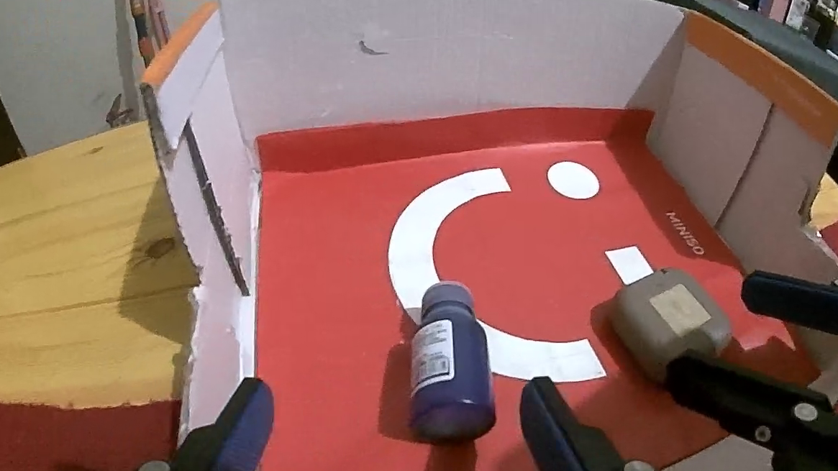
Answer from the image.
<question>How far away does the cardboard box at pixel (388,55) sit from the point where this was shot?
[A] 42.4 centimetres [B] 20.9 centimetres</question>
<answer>[B] 20.9 centimetres</answer>
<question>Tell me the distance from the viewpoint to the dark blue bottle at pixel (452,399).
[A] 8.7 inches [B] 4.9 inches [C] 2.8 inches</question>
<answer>[B] 4.9 inches</answer>
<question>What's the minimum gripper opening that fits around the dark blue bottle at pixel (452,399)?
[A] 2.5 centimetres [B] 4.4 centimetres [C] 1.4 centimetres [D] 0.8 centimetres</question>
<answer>[A] 2.5 centimetres</answer>
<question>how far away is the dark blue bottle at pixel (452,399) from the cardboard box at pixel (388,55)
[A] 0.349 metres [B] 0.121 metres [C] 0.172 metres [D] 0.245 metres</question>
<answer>[C] 0.172 metres</answer>
